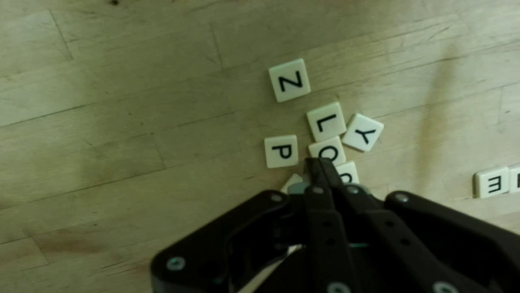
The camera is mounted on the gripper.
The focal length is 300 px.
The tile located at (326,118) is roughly 0.019 m across.
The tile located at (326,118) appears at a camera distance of 0.165 m.
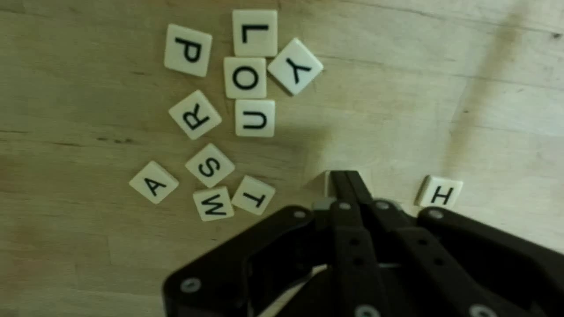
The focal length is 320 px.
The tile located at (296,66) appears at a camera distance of 0.144 m.
